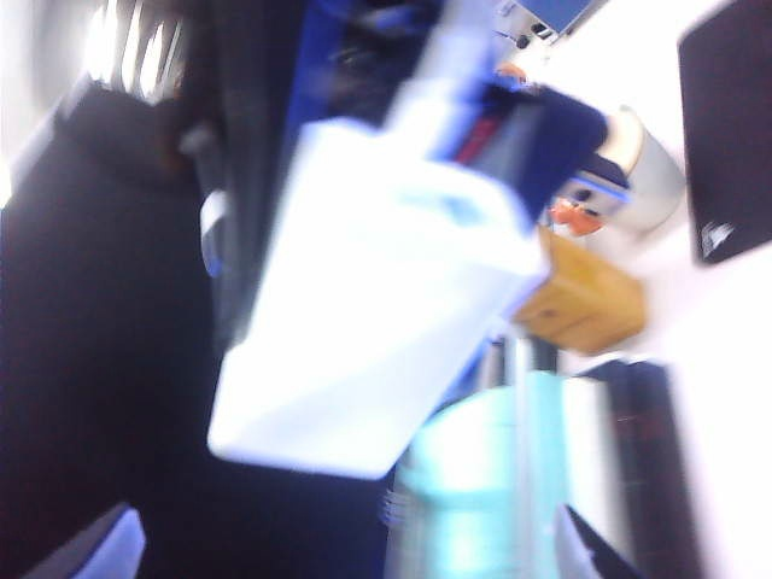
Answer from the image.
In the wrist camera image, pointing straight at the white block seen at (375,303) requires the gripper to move up.
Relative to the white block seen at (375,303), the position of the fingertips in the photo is lower.
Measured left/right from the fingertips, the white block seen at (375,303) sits 0.2 in to the right.
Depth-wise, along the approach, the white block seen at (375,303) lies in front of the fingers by 0.7 in.
